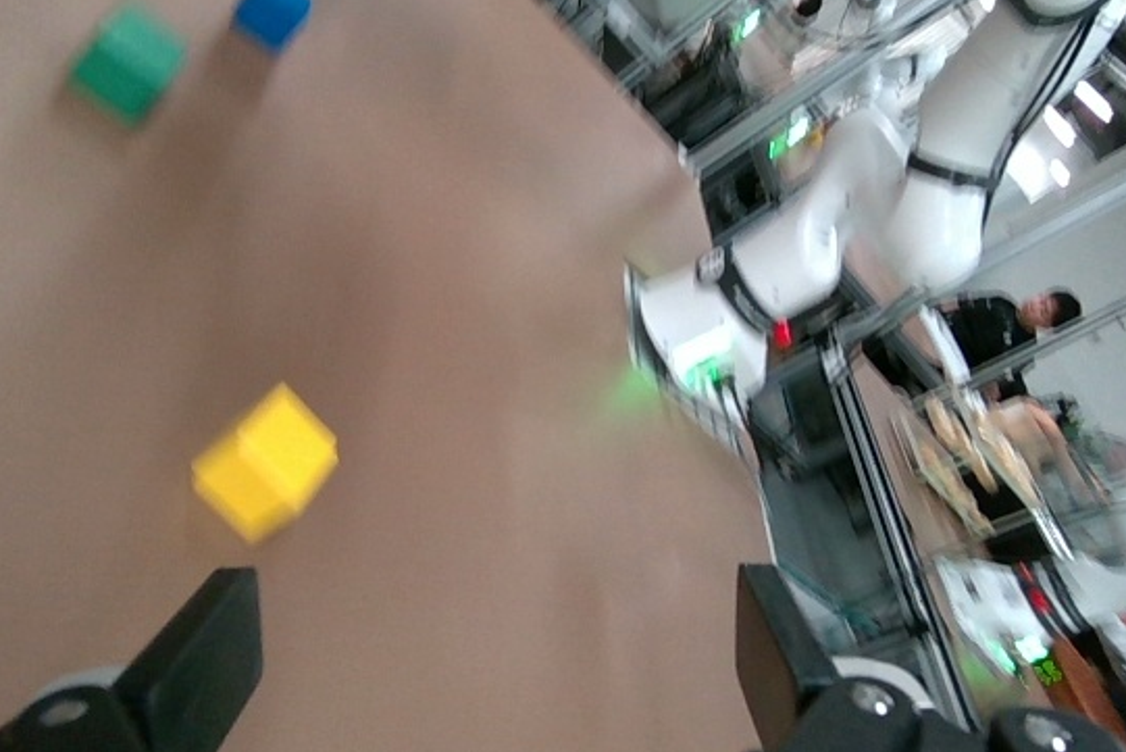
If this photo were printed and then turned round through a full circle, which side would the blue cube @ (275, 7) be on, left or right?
left
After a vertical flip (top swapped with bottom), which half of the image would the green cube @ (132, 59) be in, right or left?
left
